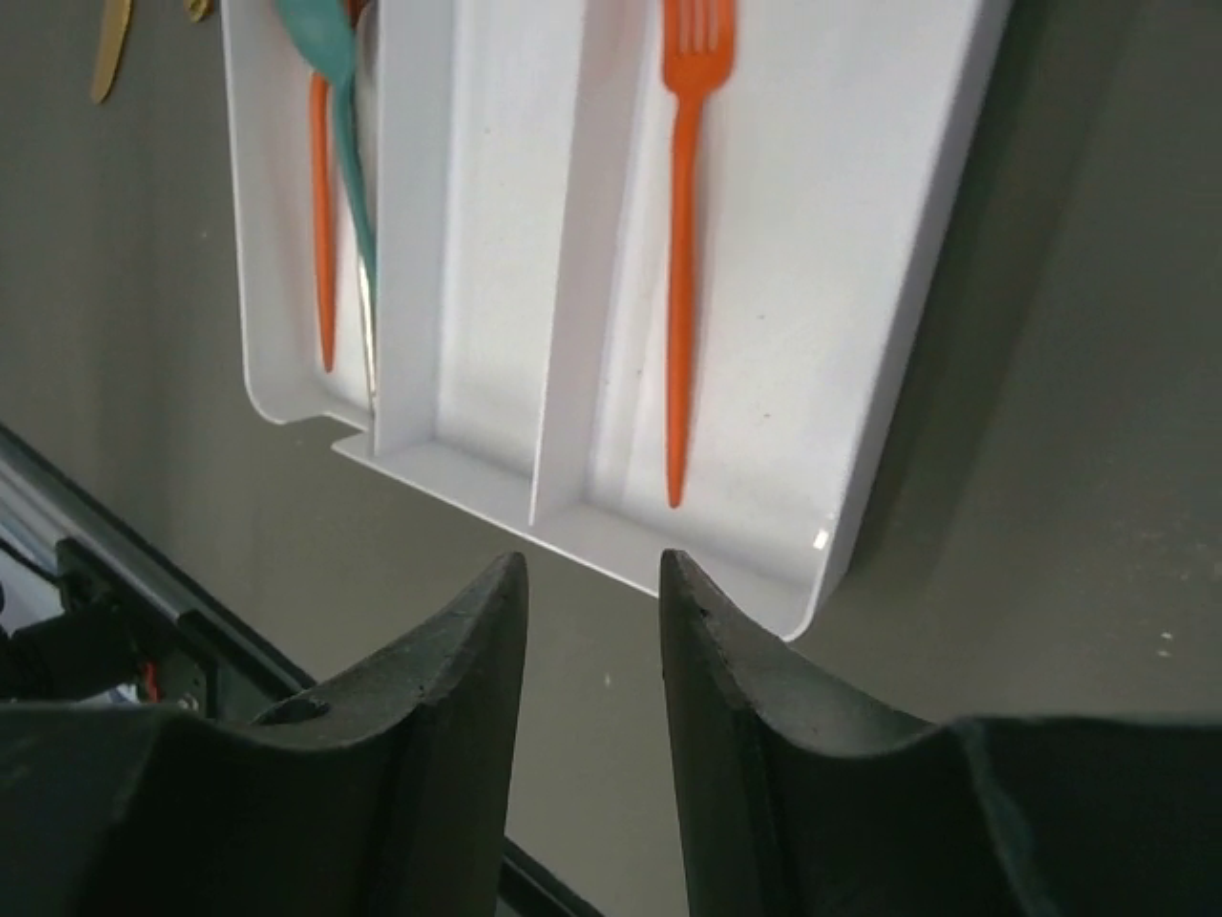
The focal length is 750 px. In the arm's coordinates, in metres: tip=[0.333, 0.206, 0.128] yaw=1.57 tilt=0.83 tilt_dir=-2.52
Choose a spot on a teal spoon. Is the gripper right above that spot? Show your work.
Teal spoon: pixel (316, 29)
Where the gripper would land: (781, 462)
Gap right in the picture ≈ -0.172 m
Gap up in the picture ≈ 0.146 m
Picture right, in the arm's axes = (cos(yaw), sin(yaw)) = (cos(1.57), sin(1.57)) = (0.001, 1.000)
Picture up, in the arm's axes = (-sin(yaw), cos(yaw)) = (-1.000, 0.001)
Move = gap right · picture right + gap up · picture up = -0.172 · (0.001, 1.000) + 0.146 · (-1.000, 0.001) = (-0.146, -0.172) m
New position = tip + move = (0.333, 0.206) + (-0.146, -0.172) = (0.187, 0.034) m
Distance to move = √((-0.146)² + (-0.172)²) = 0.226 m
Lined up (within 0.02 m)? 0.226 ≥ 0.02, so no
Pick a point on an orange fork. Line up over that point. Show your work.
Orange fork: pixel (711, 48)
Where the gripper would land: (781, 462)
Gap right in the picture ≈ -0.024 m
Gap up in the picture ≈ 0.122 m
Picture right, in the arm's axes = (cos(yaw), sin(yaw)) = (cos(1.57), sin(1.57)) = (0.001, 1.000)
Picture up, in the arm's axes = (-sin(yaw), cos(yaw)) = (-1.000, 0.001)
Move = gap right · picture right + gap up · picture up = -0.024 · (0.001, 1.000) + 0.122 · (-1.000, 0.001) = (-0.122, -0.024) m
New position = tip + move = (0.333, 0.206) + (-0.122, -0.024) = (0.211, 0.182) m
Distance to move = √((-0.122)² + (-0.024)²) = 0.124 m
Already lined up (within 0.02 m)? 0.124 ≥ 0.02, so no
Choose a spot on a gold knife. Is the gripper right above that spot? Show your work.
Gold knife: pixel (104, 71)
Where the gripper would land: (781, 462)
Gap right in the picture ≈ -0.384 m
Gap up in the picture ≈ 0.166 m
Picture right, in the arm's axes = (cos(yaw), sin(yaw)) = (cos(1.57), sin(1.57)) = (0.001, 1.000)
Picture up, in the arm's axes = (-sin(yaw), cos(yaw)) = (-1.000, 0.001)
Move = gap right · picture right + gap up · picture up = -0.384 · (0.001, 1.000) + 0.166 · (-1.000, 0.001) = (-0.166, -0.384) m
New position = tip + move = (0.333, 0.206) + (-0.166, -0.384) = (0.167, -0.178) m
Distance to move = √((-0.166)² + (-0.384)²) = 0.418 m
Lined up (within 0.02 m)? 0.418 ≥ 0.02, so no
